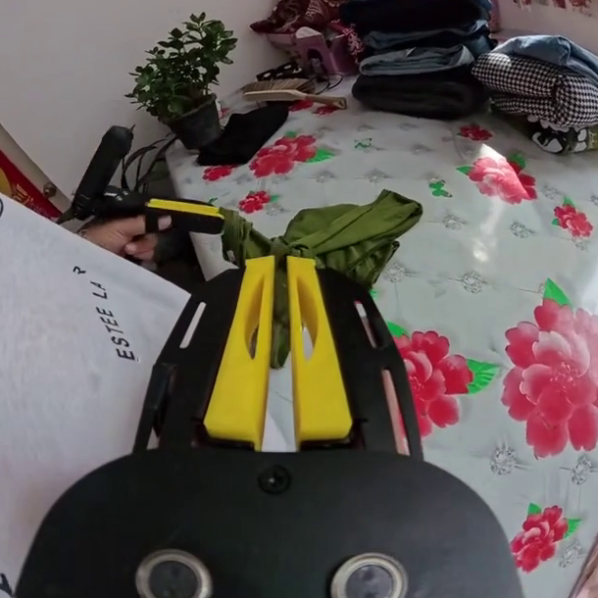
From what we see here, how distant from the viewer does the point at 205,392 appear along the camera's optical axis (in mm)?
68

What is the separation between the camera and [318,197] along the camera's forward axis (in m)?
0.536

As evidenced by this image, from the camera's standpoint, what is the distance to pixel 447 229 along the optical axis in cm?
40.3

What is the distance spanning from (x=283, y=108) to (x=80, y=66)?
990 millimetres

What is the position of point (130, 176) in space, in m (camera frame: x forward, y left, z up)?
(1.059, 0.788, 0.565)

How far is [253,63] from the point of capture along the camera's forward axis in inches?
39.35

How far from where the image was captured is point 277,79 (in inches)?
33.80

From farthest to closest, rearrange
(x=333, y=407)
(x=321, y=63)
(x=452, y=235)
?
1. (x=321, y=63)
2. (x=452, y=235)
3. (x=333, y=407)

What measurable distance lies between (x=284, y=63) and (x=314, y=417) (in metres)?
1.528

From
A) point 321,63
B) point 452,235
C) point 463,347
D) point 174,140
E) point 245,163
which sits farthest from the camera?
point 174,140

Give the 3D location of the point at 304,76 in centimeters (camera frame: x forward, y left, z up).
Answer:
(84.2, -4.4, 83.9)

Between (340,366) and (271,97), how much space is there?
1086 millimetres

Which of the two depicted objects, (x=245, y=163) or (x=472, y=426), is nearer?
(x=472, y=426)

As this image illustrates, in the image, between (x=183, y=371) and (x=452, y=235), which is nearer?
(x=183, y=371)

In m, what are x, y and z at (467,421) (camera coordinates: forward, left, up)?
(0.270, -0.192, -0.140)

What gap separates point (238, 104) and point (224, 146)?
0.417 m

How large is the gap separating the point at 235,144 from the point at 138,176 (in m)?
0.648

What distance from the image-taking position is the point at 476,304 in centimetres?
33.1

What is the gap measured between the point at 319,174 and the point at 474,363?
0.483 m

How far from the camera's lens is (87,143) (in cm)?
94.2

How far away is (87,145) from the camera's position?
0.948 meters

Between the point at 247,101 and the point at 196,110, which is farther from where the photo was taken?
the point at 247,101

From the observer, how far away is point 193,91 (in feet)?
2.288
